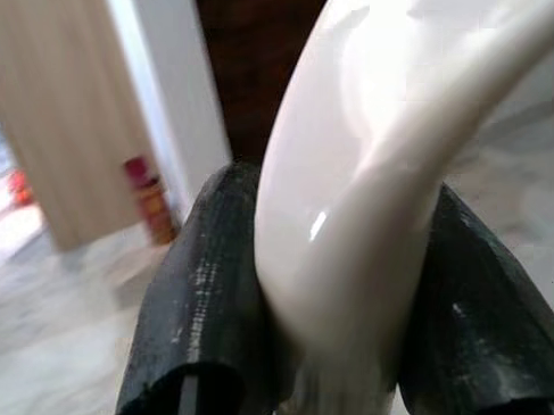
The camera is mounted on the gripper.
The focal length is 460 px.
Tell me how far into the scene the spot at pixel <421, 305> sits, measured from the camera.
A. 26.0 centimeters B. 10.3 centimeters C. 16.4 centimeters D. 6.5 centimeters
D. 6.5 centimeters

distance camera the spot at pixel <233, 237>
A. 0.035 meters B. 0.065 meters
B. 0.065 meters

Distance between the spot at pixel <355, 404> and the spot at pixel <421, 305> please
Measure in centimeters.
1.7 centimeters.

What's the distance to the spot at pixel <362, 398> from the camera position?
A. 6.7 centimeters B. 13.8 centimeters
A. 6.7 centimeters

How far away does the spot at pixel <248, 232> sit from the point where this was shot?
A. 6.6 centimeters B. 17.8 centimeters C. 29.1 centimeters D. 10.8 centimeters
A. 6.6 centimeters

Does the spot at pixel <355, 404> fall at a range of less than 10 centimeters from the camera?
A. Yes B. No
A. Yes

